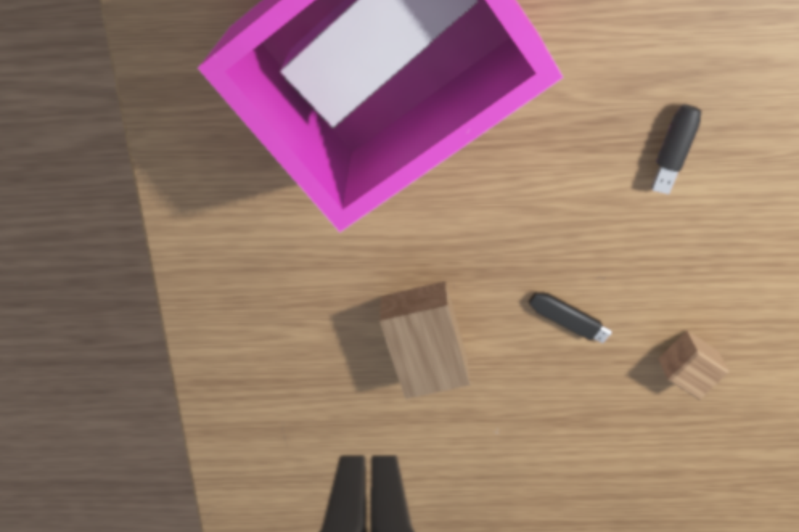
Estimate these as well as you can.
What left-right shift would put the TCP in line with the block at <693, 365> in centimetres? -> 15.8 cm to the right
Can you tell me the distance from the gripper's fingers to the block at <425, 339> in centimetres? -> 29.1 cm
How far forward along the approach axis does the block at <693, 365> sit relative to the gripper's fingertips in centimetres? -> 25.6 cm
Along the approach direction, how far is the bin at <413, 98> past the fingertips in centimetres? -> 28.0 cm
